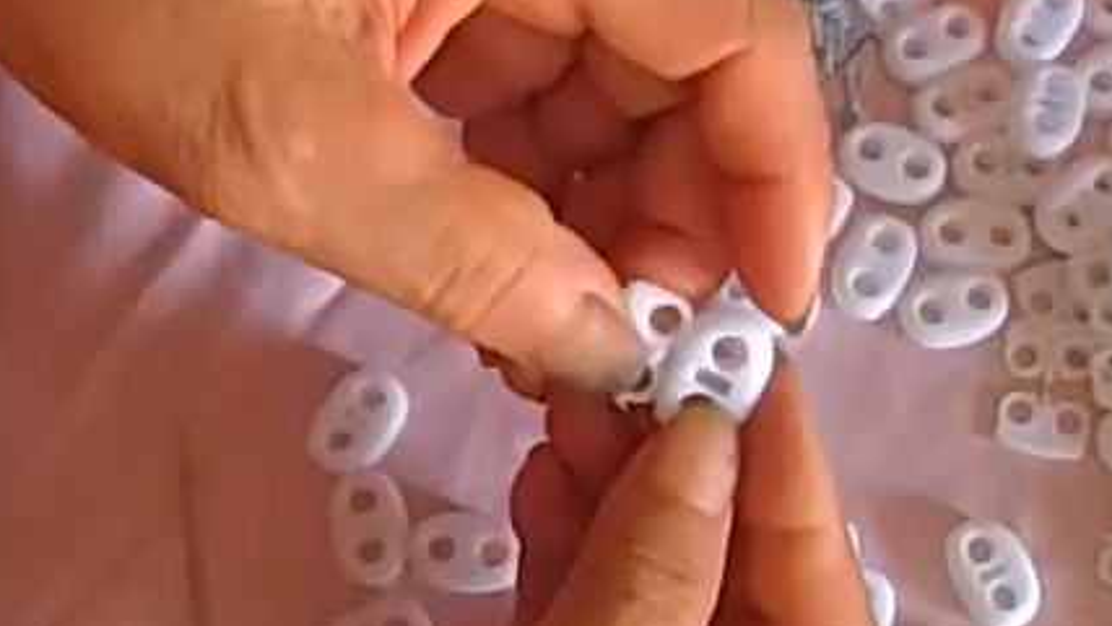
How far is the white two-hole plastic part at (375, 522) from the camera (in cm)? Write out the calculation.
Edges: (370, 470), (370, 589)
Real size ~ 2.3 cm
Apparent size = 589 - 470 = 119 px
Focal length ~ 1600 px
Distance = focal length * real size / apparent size = 1600 * 2.3 / 119 = 30.9 cm
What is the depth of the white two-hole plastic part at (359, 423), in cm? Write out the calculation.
Edges: (390, 375), (329, 474)
Real size ~ 2.3 cm
Apparent size = sqrt((390 - 329)**2 + (474 - 375)**2) = 116 px
Distance = focal length * real size / apparent size = 1600 * 2.3 / 116 = 31.7 cm
